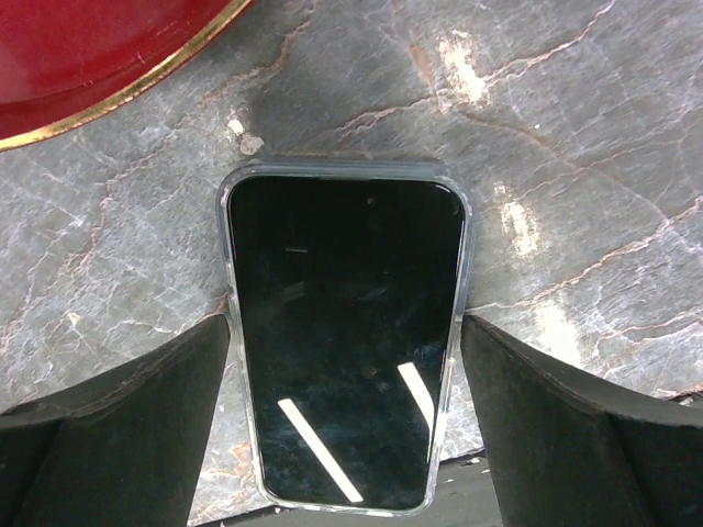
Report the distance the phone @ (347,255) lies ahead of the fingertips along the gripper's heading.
6 millimeters
